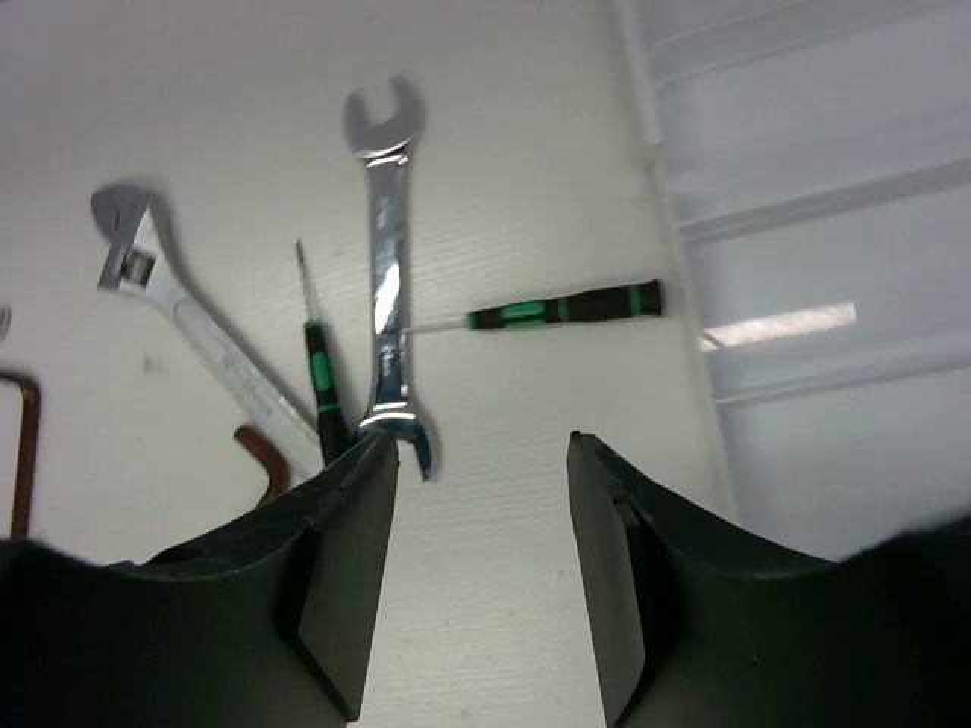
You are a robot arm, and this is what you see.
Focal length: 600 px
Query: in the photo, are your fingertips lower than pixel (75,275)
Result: yes
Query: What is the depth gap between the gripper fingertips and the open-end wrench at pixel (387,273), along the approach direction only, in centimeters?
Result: around 16.7 centimeters
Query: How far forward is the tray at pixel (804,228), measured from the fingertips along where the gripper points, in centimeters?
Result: around 14.8 centimeters
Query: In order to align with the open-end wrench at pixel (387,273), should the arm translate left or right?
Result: left
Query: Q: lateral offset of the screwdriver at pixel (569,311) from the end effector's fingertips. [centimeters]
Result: right by 4.3 centimeters
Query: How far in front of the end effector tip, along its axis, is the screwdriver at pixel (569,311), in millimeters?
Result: around 130 millimeters
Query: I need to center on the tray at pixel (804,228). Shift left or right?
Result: right
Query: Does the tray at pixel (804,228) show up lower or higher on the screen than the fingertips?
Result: higher
